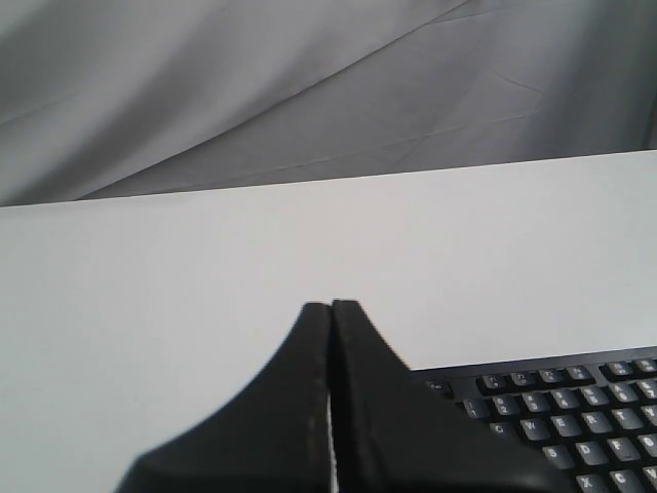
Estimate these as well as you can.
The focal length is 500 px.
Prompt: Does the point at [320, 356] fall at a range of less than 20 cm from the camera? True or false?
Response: true

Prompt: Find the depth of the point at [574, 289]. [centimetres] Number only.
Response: 43.6

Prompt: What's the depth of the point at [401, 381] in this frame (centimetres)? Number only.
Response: 7.9

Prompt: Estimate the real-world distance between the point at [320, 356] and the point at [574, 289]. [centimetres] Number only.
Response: 40.9

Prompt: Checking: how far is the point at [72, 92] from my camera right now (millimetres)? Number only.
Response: 882

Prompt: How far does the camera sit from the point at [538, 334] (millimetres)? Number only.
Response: 392

